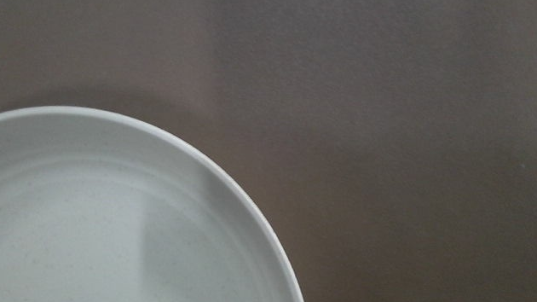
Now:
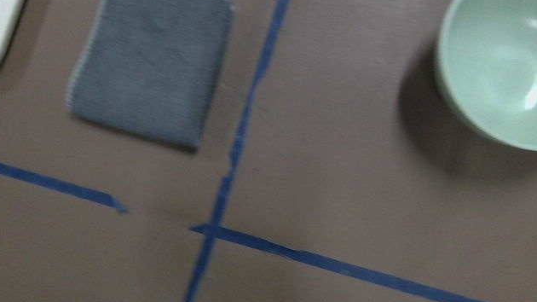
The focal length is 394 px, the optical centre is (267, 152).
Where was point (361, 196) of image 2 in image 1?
out of view
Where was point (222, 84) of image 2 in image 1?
out of view
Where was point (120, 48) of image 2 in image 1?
out of view
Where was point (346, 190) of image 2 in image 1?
out of view
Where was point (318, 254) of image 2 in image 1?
out of view
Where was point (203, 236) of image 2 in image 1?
out of view
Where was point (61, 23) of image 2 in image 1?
out of view
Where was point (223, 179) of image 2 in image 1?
out of view
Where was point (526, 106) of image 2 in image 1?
out of view
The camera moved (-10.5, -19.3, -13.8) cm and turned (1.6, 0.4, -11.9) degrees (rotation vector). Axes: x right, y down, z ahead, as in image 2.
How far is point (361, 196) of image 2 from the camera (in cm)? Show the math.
Same point in image 1: out of view, so can't triangulate
Estimated depth ≈ 31.8 cm
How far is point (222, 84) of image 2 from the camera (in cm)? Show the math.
Same point in image 1: out of view, so can't triangulate
Estimated depth ≈ 33.1 cm
